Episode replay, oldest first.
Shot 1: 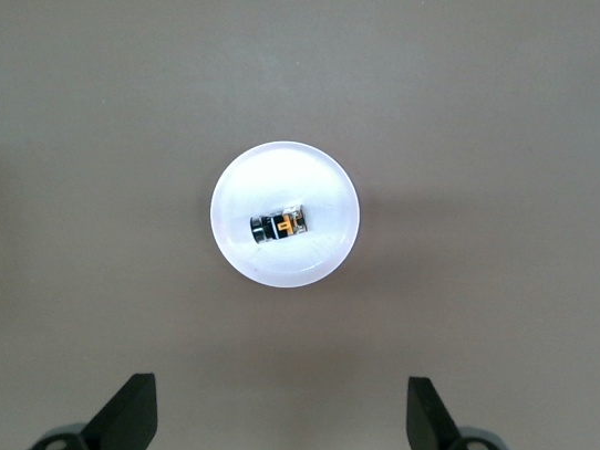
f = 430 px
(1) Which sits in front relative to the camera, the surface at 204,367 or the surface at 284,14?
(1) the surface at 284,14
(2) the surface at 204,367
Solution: 1
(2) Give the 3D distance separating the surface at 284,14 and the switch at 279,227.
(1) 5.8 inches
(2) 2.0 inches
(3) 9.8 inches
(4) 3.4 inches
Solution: 3
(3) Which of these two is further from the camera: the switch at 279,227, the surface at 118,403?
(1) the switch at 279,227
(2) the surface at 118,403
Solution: 1
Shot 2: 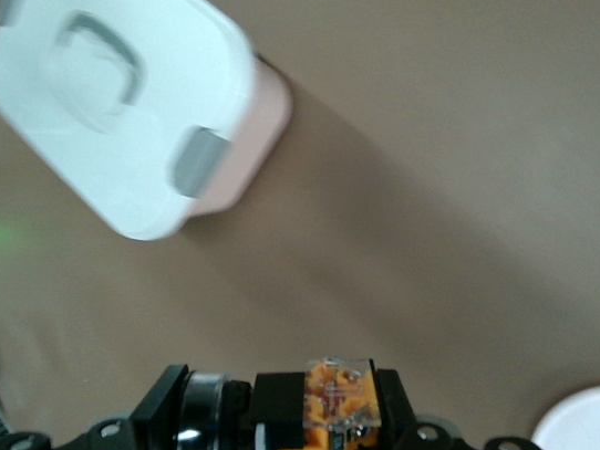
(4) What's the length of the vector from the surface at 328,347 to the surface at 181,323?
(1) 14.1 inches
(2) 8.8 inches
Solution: 2
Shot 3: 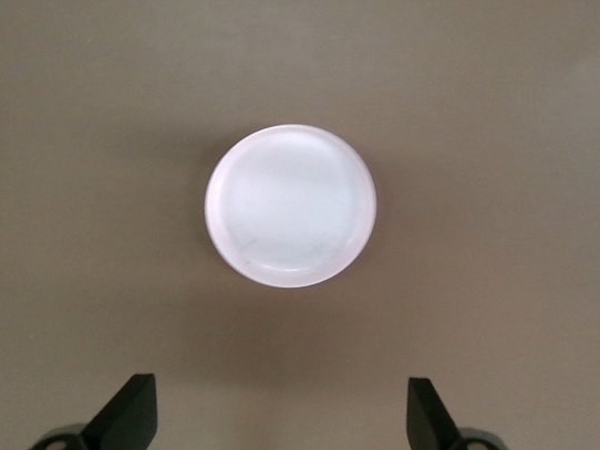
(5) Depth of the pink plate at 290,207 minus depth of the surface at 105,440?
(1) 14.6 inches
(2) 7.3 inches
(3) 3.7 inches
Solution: 1
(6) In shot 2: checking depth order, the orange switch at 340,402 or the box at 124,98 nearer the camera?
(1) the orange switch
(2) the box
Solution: 1
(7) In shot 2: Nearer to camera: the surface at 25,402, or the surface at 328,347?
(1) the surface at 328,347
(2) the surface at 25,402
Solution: 1
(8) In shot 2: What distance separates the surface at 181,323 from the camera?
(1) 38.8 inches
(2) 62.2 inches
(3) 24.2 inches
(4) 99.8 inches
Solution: 3
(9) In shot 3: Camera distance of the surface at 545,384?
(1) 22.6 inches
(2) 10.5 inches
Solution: 1
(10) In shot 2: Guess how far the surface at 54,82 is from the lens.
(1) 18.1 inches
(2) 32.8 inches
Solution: 1
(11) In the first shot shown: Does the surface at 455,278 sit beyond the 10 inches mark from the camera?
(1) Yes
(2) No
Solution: 1
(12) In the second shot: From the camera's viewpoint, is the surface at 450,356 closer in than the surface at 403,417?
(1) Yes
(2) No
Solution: 2
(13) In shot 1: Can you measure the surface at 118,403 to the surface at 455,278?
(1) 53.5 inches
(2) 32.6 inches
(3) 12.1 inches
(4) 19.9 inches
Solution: 4
